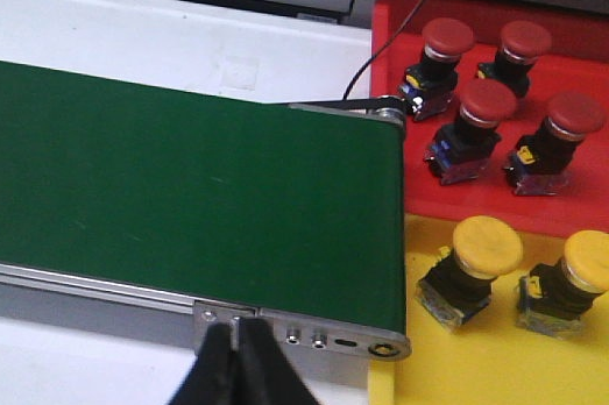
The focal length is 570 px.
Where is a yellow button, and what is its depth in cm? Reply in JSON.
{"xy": [488, 247], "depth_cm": 31.4}
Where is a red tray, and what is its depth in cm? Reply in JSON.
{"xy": [576, 63], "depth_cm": 52.5}
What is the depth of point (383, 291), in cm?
30.3
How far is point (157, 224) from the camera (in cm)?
32.3
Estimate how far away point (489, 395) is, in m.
0.341
